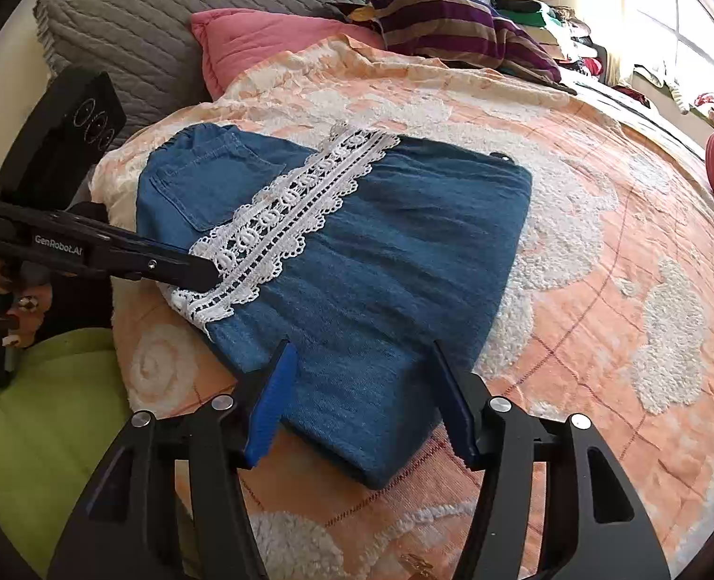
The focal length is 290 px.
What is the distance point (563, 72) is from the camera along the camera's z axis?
78.7 centimetres

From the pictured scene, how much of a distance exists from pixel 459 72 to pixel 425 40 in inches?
7.88

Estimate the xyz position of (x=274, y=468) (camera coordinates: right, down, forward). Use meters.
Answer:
(-0.035, 0.075, 0.101)

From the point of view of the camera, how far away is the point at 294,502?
0.092 metres

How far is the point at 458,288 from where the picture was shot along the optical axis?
133 mm

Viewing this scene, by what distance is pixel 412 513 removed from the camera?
8.6 cm

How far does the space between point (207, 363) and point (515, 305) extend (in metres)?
0.169

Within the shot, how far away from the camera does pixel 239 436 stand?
6.7cm

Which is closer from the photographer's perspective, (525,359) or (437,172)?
(525,359)

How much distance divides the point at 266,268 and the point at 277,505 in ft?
0.386

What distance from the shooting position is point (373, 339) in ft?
0.407

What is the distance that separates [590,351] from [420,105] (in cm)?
40.6

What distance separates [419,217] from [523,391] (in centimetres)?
11.0

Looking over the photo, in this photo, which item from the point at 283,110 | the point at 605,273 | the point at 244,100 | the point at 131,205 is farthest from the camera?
the point at 244,100

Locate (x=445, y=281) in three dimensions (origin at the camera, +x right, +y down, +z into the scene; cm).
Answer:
(4.3, -0.4, 13.6)

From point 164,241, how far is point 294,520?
194mm

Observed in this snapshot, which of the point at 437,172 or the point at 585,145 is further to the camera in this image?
the point at 585,145

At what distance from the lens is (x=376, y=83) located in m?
0.467

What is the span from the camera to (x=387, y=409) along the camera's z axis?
4.03 inches

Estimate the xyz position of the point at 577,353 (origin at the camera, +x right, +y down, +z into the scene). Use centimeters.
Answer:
(12.1, 3.6, 12.2)

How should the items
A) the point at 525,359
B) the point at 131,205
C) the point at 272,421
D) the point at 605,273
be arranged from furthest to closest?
1. the point at 131,205
2. the point at 605,273
3. the point at 525,359
4. the point at 272,421

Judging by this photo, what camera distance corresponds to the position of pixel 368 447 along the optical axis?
0.092 metres

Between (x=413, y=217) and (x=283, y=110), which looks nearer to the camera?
(x=413, y=217)
